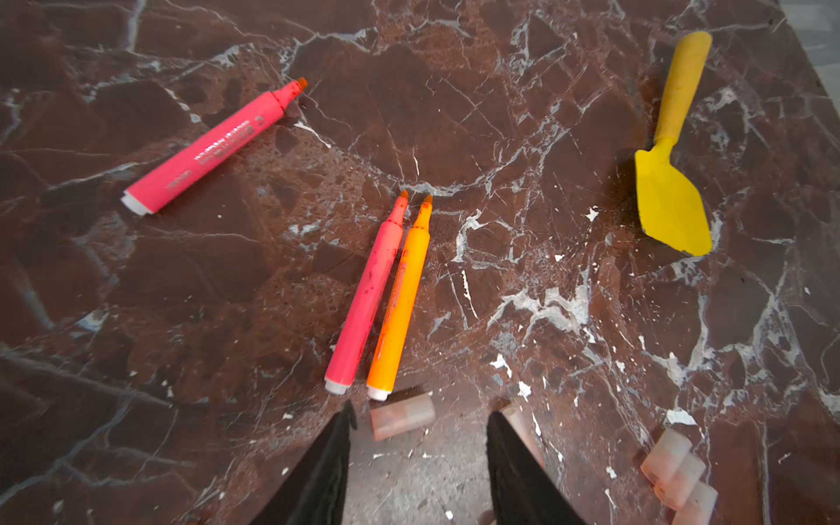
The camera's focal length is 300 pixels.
(1) Printed on a clear overhead transparency and flipped over, which side of the pen cap near (x=672, y=447) would the red-pink pen near (x=150, y=194) show up on, left or right?
[a] right
[b] left
Solution: a
(2) If you flipped this picture across its horizontal axis, on which side of the orange pen near (x=404, y=294) would the pen cap near (x=672, y=447) be: right or left?
[a] right
[b] left
Solution: a
(3) If every pixel's x is replaced by the image width minus x, which side of the yellow spatula near (x=672, y=214) does the orange pen near (x=404, y=294) land on, left or right?
[a] left
[b] right
Solution: b
(4) Which way, left or right, should the robot turn its wrist to bring the yellow spatula near (x=672, y=214) to the middle of the picture?
[a] left
[b] right
Solution: b
